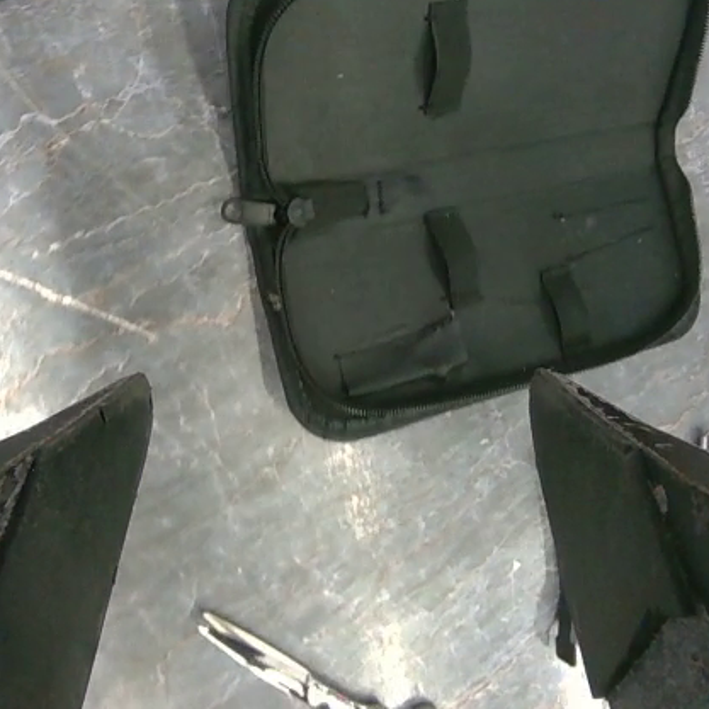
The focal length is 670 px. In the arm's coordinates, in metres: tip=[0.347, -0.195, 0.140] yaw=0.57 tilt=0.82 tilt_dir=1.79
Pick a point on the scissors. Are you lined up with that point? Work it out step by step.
Scissors: pixel (247, 650)
Going straight down, the gripper lands at: (233, 314)
Gap right in the image: about 0.002 m
Gap up in the image: about -0.152 m
Image right, in the arm's axes = (cos(yaw), sin(yaw)) = (cos(0.57), sin(0.57)) = (0.842, 0.540)
Image up, in the arm's axes = (-sin(yaw), cos(yaw)) = (-0.540, 0.842)
Move = gap right * image right + gap up * image up = 0.002 * (0.842, 0.540) + (-0.152) * (-0.540, 0.842) = (0.084, -0.127) m
Goal = tip + move = (0.347, -0.195) + (0.084, -0.127) = (0.431, -0.322) m
Distance to move = sqrt(0.084^2 + (-0.127)^2) = 0.152 m
Lined up (within 0.02 m)? 0.152 >= 0.02, so no
